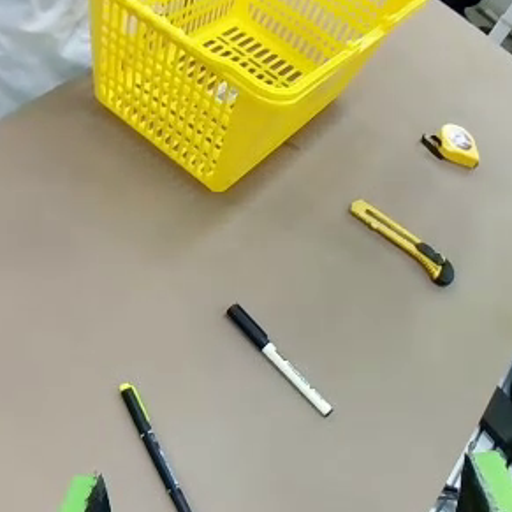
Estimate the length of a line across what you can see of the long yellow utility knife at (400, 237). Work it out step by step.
Physical size ~ 14.4 cm
Opposite edges: (356, 201), (451, 279)
Apparent size = sqrt((451 - 356)**2 + (279 - 201)**2) = 123 px
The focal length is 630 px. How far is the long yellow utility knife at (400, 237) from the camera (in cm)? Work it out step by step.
Depth = focal length * physical size / apparent size = 630 * 14.4 / 123 = 73.8 cm
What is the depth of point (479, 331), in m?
0.70
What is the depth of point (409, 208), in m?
0.76
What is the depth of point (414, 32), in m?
0.98
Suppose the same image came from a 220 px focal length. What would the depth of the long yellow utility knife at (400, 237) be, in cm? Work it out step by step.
Depth = focal length * physical size / apparent size = 220 * 14.4 / 123 = 25.8 cm
